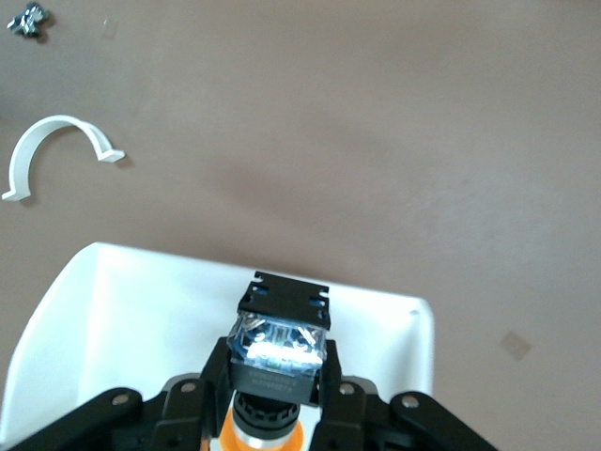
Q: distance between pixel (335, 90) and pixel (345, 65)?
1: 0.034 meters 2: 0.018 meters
1
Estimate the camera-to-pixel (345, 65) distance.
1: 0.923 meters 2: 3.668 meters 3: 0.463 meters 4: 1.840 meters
3
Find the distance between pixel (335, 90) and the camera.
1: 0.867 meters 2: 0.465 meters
2
